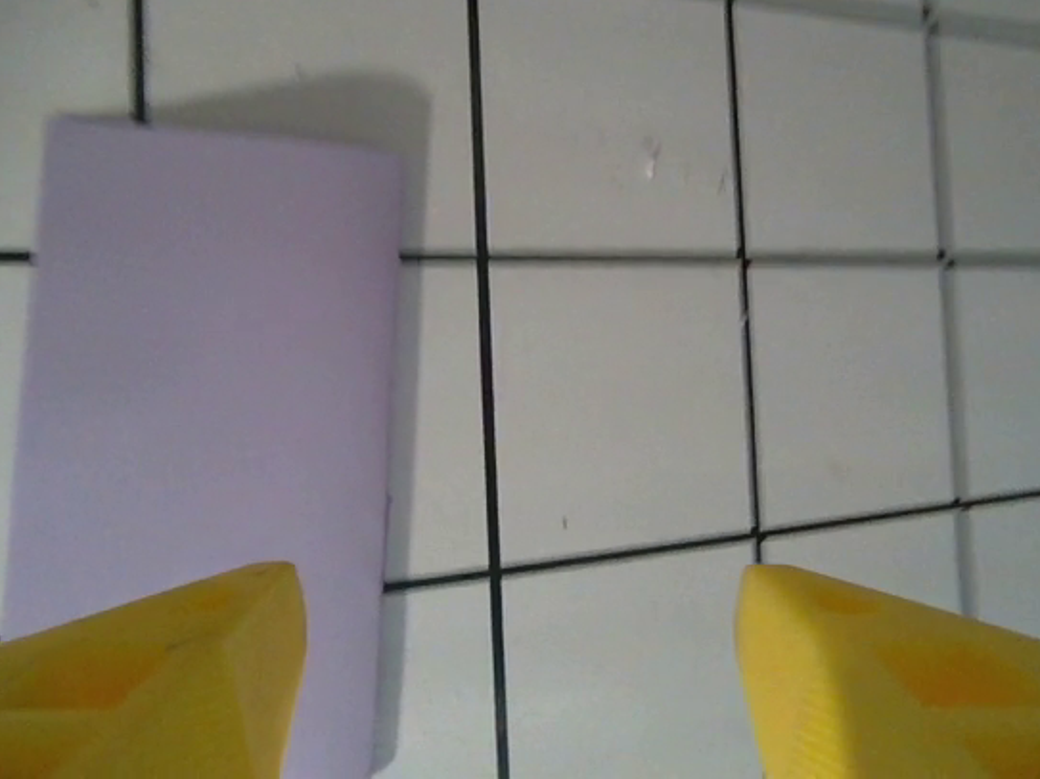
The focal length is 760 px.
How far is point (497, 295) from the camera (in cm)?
24.4
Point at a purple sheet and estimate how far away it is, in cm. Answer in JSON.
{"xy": [205, 414], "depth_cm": 21.3}
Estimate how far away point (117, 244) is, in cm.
20.8
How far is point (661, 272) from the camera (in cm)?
26.5
